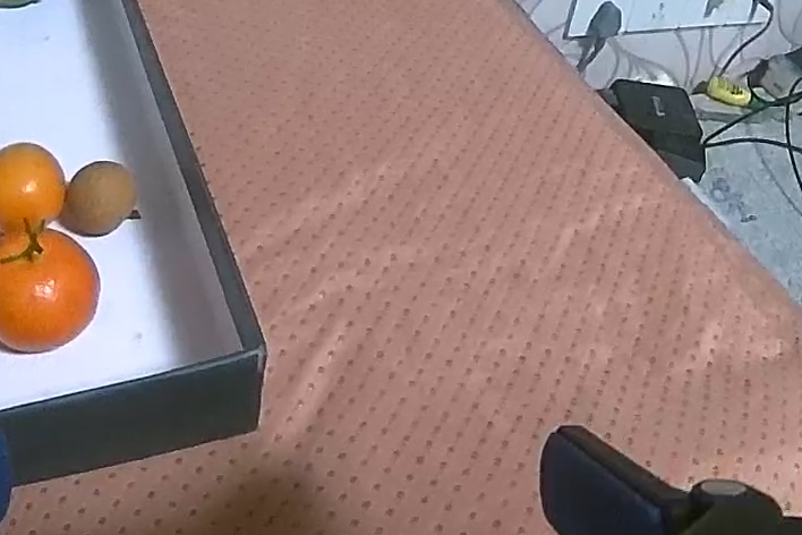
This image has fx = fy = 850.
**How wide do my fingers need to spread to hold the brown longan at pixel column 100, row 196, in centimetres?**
2.5 cm

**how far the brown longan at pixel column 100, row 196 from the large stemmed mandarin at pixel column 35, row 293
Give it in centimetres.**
5.4 cm

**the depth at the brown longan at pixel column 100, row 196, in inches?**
11.2 in

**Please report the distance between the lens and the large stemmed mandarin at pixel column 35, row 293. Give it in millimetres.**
241 mm

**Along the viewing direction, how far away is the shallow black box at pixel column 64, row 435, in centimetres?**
21.5 cm

